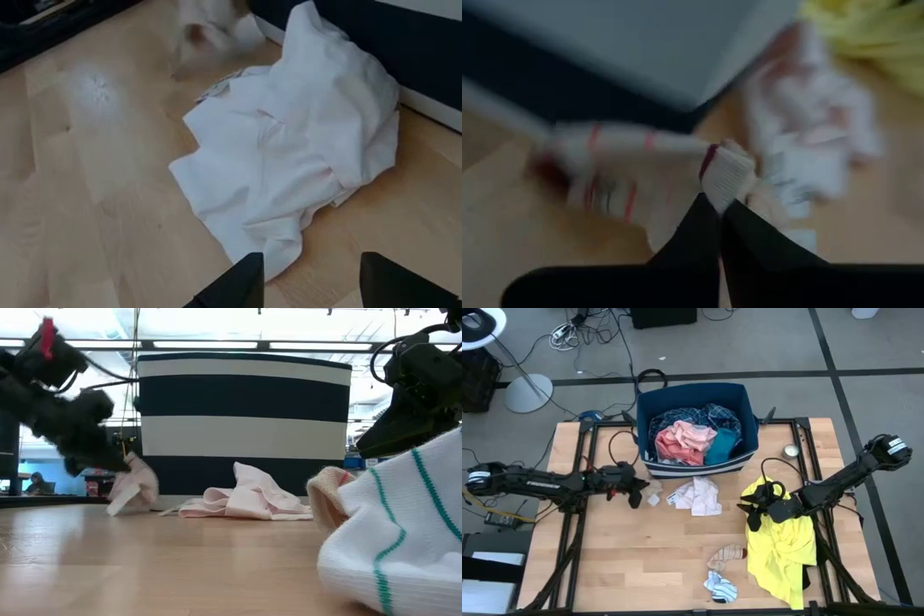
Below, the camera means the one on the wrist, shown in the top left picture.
Straight-line distance, gripper fingertips to the pale garment at (297, 148) (cm)? No need to be exact.
12
